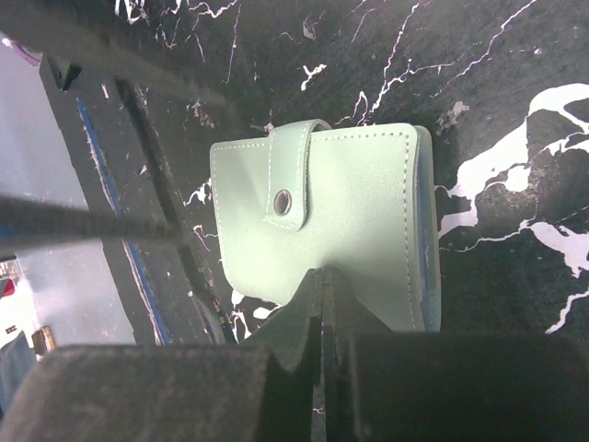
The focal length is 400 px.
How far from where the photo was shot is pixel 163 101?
25.5 centimetres

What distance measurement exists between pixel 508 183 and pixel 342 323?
0.07 metres

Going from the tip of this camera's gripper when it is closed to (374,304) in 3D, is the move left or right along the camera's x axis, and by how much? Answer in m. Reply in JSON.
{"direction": "right", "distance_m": 0.022}

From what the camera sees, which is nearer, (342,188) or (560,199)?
(560,199)

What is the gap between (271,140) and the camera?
0.516 ft

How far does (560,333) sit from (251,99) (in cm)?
16.0

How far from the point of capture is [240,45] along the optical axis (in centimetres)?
19.4

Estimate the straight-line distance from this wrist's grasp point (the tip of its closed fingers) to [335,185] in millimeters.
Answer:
35

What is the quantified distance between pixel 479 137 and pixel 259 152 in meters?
0.08

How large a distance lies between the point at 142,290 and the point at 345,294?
259 millimetres

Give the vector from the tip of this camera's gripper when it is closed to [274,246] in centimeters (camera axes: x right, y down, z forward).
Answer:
(-1.3, -0.9, 1.5)

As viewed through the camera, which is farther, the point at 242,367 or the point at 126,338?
the point at 126,338

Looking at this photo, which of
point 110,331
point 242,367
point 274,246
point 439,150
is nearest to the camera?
point 242,367

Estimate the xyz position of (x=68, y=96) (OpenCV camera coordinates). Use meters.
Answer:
(-0.197, -0.109, 0.368)

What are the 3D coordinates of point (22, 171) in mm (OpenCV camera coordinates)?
(-340, -62, 531)

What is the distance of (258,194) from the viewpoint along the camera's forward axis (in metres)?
0.17

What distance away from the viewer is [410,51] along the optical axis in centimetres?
13.3

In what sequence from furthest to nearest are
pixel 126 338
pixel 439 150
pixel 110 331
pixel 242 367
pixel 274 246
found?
1. pixel 110 331
2. pixel 126 338
3. pixel 274 246
4. pixel 439 150
5. pixel 242 367

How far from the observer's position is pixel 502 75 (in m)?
0.11

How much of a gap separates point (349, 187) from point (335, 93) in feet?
0.15

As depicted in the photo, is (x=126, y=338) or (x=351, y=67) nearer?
(x=351, y=67)

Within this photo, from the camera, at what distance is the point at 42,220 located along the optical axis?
0.367ft

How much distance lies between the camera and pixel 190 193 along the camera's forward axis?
0.830 ft

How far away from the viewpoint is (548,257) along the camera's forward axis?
11.3 cm

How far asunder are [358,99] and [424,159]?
4.3 centimetres

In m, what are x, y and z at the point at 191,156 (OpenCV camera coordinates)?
(-0.060, -0.038, 0.243)

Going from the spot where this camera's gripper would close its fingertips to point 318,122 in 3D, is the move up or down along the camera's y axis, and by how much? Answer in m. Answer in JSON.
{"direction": "up", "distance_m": 0.056}
